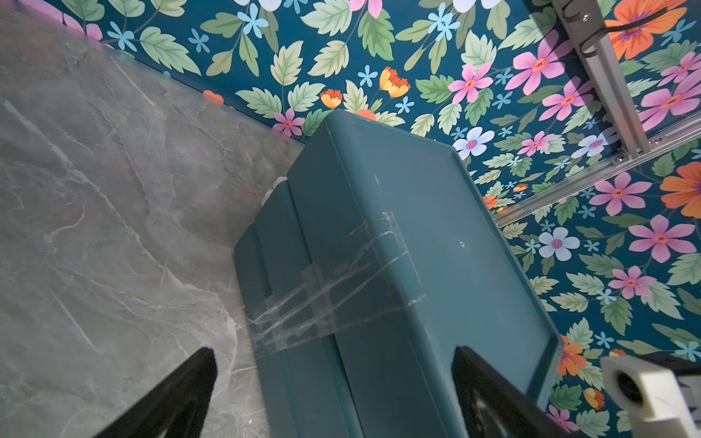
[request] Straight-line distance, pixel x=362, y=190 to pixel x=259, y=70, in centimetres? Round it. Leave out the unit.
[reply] 35
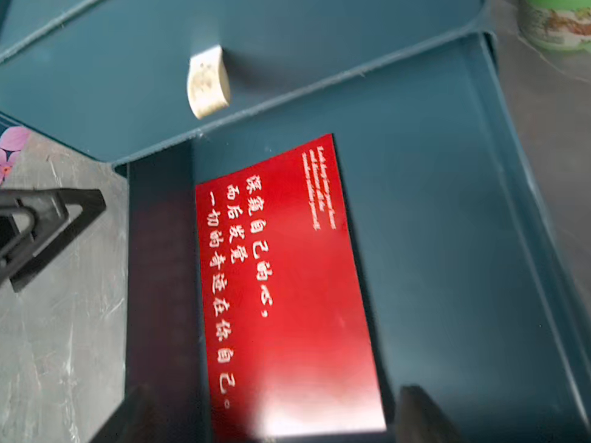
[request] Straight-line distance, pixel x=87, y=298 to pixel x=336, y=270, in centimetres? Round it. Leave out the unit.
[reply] 30
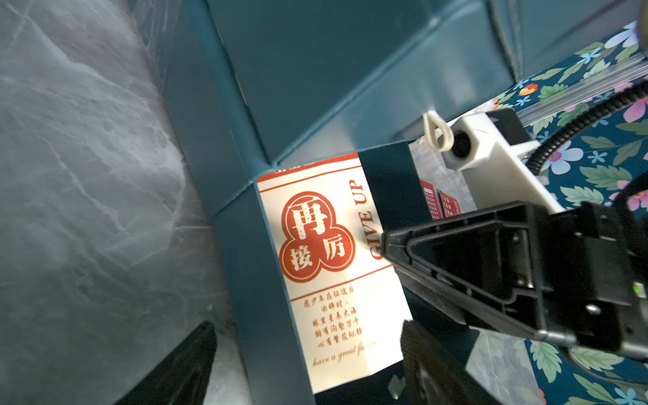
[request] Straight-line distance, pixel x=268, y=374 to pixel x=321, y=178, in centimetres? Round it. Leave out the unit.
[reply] 11
